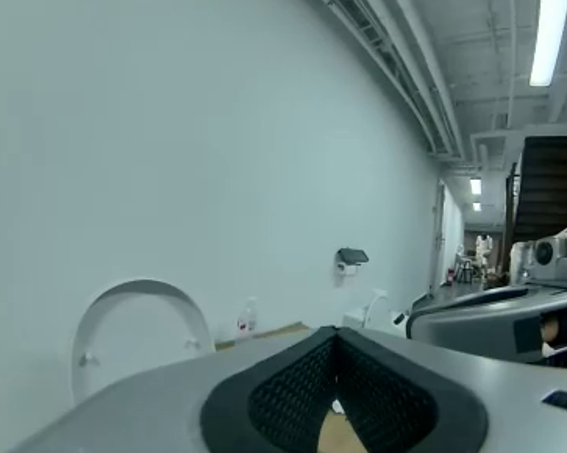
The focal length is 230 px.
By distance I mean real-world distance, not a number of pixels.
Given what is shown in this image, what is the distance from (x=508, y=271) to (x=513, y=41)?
3.564m

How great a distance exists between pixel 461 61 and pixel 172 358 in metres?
2.880

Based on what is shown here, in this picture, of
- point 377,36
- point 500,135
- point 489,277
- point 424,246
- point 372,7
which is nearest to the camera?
point 372,7

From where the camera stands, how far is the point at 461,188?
3.491 metres

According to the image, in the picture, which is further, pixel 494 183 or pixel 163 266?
pixel 494 183

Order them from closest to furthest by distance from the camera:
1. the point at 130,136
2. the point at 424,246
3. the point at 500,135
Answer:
the point at 130,136 < the point at 500,135 < the point at 424,246

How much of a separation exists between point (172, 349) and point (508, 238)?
4704mm

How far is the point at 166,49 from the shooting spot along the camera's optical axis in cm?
68.8

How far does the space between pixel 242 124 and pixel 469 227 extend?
4.755 metres

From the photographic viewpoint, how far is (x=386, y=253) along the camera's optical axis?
6.517 feet

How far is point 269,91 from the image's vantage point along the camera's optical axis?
1007mm

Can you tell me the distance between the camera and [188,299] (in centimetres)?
61.0

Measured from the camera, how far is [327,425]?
1.709 ft

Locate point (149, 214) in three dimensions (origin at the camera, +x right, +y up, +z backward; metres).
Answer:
(-0.436, 0.033, -0.743)

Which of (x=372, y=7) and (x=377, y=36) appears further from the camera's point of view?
(x=377, y=36)

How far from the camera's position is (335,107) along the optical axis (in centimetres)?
133.5

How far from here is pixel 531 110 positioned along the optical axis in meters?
1.619

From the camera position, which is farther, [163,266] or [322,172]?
[322,172]

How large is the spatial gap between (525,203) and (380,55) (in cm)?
331.3

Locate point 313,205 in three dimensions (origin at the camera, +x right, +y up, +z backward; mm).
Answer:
(158, 114, -1267)

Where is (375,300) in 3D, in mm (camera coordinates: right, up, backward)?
(517, -437, -1264)

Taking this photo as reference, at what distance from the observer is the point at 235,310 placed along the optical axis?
0.975 m

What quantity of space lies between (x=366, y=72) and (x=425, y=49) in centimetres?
49.3
